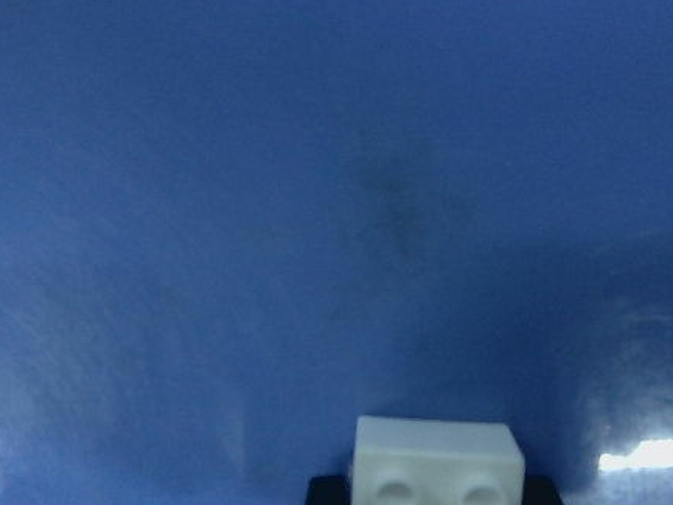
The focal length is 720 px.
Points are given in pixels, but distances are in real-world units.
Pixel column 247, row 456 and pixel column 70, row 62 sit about 9.5 centimeters from each other.
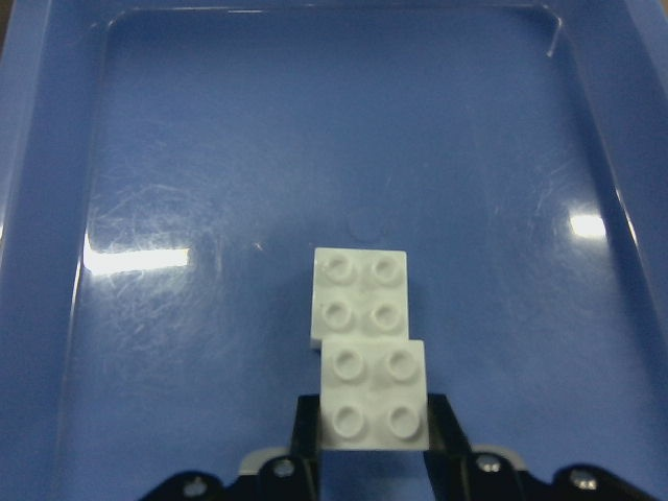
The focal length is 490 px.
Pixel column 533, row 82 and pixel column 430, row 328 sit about 12.8 centimeters from each other.
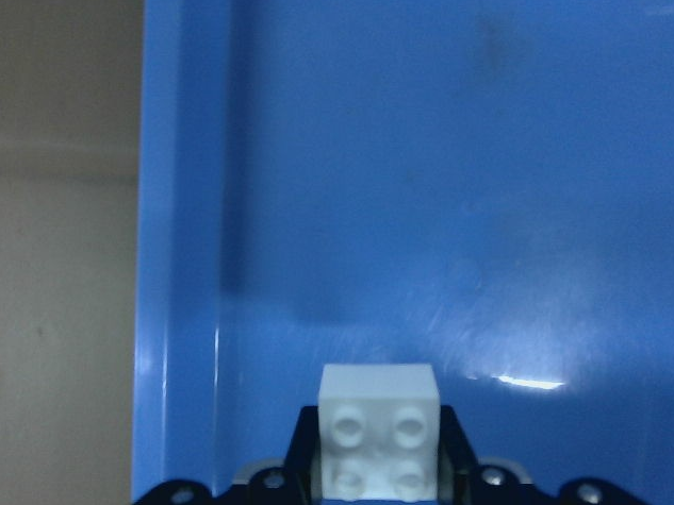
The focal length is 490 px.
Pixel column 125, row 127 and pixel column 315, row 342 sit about 12.9 centimeters from each other.
